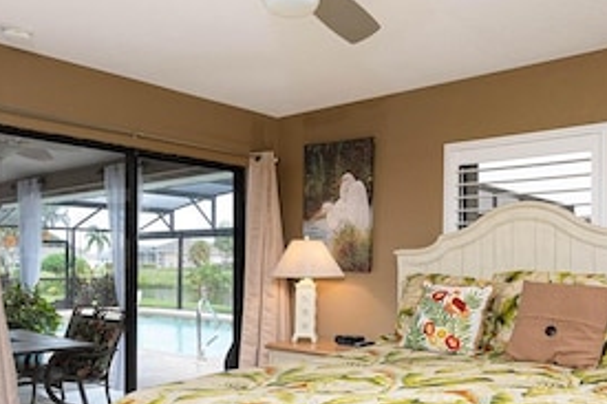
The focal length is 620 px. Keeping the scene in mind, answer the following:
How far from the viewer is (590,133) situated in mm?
3287

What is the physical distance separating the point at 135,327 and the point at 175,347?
45cm

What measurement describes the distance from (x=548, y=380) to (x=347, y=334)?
7.36 ft

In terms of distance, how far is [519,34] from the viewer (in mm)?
3135

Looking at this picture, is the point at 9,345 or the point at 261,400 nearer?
the point at 261,400

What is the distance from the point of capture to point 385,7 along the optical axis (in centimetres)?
290

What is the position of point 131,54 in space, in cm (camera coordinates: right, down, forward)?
(-93, -79, 360)

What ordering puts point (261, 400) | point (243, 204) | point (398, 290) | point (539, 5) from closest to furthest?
point (261, 400) → point (539, 5) → point (398, 290) → point (243, 204)

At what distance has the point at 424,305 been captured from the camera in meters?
3.14

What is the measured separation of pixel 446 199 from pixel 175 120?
6.08ft

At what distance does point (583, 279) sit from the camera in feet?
9.48

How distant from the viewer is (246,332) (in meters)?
4.41

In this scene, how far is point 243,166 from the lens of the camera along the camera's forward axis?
15.3 feet

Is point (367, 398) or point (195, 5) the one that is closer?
point (367, 398)

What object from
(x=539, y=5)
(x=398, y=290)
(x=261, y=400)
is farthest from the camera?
(x=398, y=290)

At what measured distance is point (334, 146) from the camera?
14.7 feet

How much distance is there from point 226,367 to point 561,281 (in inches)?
99.5

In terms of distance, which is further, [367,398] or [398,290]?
[398,290]

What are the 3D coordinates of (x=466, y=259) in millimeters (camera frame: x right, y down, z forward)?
(963, 347, 3569)

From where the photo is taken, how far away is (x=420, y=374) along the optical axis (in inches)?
89.4

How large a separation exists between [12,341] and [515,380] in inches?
106

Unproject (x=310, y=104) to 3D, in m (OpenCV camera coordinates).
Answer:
(0.06, -0.67, 4.57)

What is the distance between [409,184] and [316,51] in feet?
3.55
